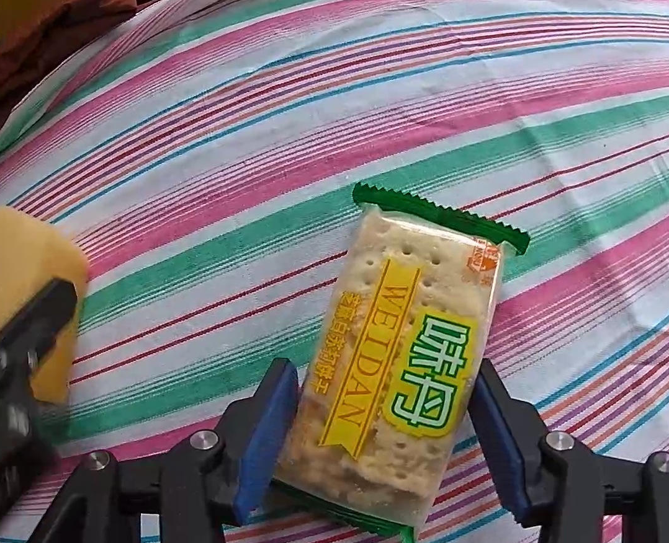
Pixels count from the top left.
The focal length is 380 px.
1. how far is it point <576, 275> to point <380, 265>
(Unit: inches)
3.1 in
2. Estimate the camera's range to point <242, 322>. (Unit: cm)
13.3 cm
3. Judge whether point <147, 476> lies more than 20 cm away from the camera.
no
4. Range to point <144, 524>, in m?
0.112 m
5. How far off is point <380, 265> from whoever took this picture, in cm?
11.7 cm
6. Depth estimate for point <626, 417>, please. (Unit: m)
0.106 m
